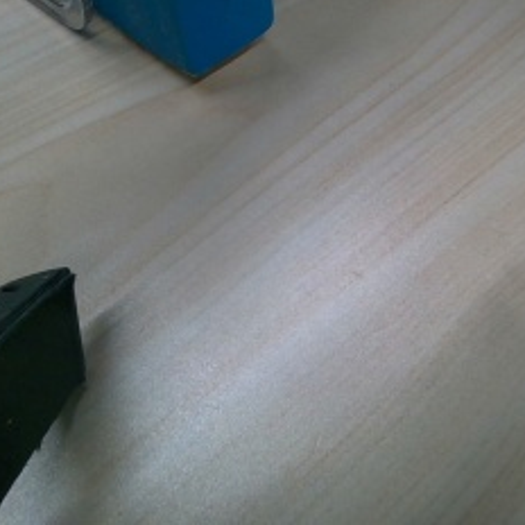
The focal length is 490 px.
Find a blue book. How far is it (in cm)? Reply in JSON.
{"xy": [184, 16], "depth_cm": 11.6}
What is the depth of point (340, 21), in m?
0.144
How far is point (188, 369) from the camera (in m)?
0.099
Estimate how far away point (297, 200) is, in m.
0.117
